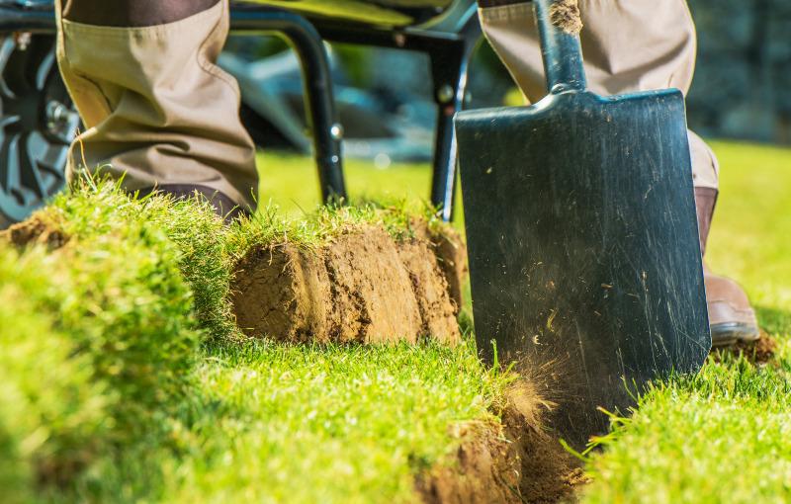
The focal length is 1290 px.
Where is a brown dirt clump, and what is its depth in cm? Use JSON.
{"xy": [344, 291], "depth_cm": 122.2}
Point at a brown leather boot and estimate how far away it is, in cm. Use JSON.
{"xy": [723, 289], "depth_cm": 130.6}
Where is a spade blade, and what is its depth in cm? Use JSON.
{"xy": [583, 248], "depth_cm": 110.7}
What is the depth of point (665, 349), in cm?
111.2
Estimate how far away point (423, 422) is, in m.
1.005
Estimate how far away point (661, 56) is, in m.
1.248
